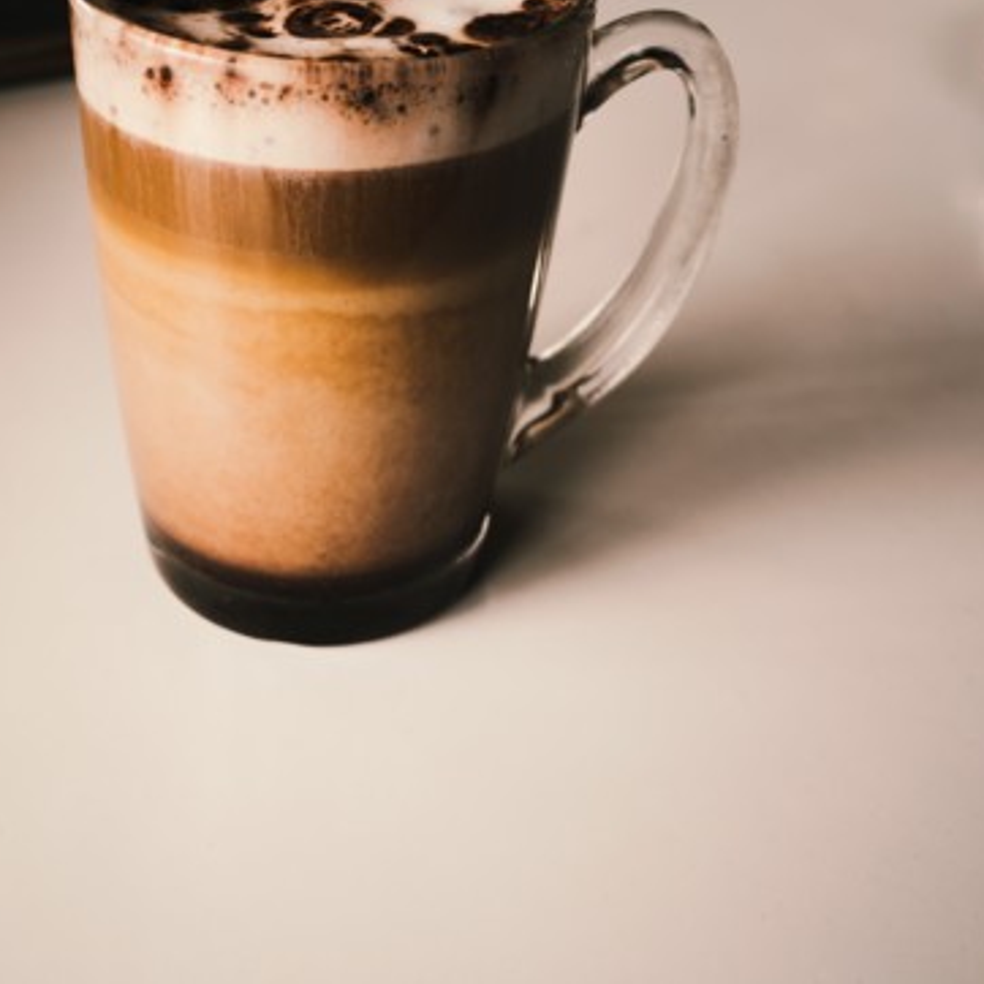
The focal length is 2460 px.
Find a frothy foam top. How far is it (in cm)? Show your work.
Position in the image: (330, 31)
Opposite edges: (74, 31), (585, 31)
Span in the image = 585 - 74 = 511 px
Actual span ≈ 7.6 cm
Distance = focal length * actual span / span in the image = 2460 * 7.6 / 511 = 36.6 cm
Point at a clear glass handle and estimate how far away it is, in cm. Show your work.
Position in the image: (667, 240)
Opposite edges: (520, 452), (699, 23)
Span in the image = sqrt((699 - 520)^2 + (452 - 23)^2) = 465 px
Actual span ≈ 8.0 cm
Distance = focal length * actual span / span in the image = 2460 * 8.0 / 465 = 42.3 cm
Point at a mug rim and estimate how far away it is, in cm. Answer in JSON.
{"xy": [360, 61], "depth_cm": 34.8}
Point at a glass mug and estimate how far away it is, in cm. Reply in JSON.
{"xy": [352, 235], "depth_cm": 36.2}
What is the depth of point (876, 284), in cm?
52.4
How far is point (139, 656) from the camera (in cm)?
40.7
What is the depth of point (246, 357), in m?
0.375
